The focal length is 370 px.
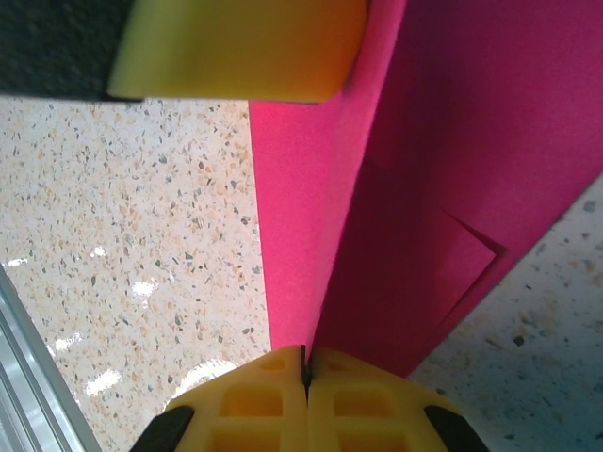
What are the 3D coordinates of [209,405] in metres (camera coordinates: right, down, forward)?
(-0.016, 0.030, 0.063)

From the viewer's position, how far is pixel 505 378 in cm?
8.1

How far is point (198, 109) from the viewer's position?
0.416 ft

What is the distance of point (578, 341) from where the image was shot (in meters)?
0.07

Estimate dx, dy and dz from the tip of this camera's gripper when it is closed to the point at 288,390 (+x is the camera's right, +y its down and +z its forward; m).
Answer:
(-0.004, -0.005, -0.025)

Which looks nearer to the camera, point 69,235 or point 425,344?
point 425,344

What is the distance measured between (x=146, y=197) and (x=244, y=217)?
51 millimetres

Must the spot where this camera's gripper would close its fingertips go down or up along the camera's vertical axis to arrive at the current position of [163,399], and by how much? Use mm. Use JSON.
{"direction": "down", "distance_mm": 33}

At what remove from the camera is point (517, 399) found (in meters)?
0.08

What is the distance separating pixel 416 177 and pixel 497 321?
0.04m

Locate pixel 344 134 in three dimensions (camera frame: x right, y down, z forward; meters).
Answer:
(0.010, -0.023, 0.089)

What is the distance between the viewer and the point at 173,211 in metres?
0.14

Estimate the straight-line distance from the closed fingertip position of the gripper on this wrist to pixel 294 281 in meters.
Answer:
0.03

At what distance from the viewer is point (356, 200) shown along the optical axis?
9.4cm

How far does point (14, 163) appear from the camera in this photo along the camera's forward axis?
0.21 metres

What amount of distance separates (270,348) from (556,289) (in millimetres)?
78

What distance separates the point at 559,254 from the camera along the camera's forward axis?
74 mm

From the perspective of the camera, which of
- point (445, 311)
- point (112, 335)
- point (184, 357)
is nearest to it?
point (445, 311)

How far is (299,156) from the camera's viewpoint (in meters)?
0.10

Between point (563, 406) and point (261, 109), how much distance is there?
104 millimetres

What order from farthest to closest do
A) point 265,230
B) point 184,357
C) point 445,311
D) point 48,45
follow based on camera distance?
point 184,357, point 265,230, point 445,311, point 48,45

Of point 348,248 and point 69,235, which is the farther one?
point 69,235

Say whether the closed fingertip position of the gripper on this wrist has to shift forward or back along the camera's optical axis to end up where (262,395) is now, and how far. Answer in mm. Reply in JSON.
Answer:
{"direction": "back", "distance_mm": 23}

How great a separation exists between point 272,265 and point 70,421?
0.16 meters

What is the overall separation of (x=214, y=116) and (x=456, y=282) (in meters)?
0.09

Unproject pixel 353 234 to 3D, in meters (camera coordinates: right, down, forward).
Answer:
(0.013, 0.001, 0.096)

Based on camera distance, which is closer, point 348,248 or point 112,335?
point 348,248
